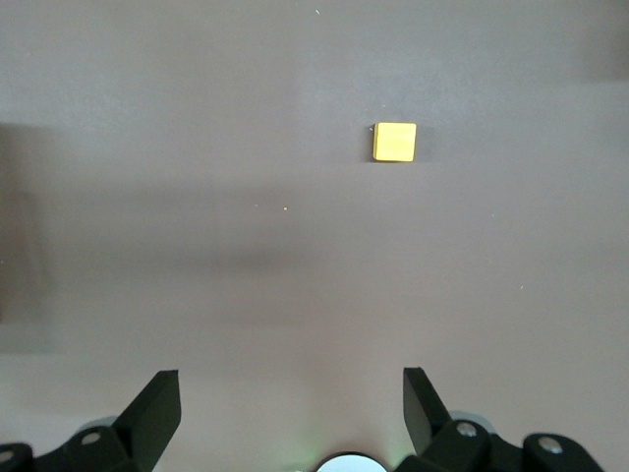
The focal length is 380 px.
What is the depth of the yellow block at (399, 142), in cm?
50.4
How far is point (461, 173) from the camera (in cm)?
56.0
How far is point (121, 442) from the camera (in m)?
0.11
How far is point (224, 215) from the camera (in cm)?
59.3
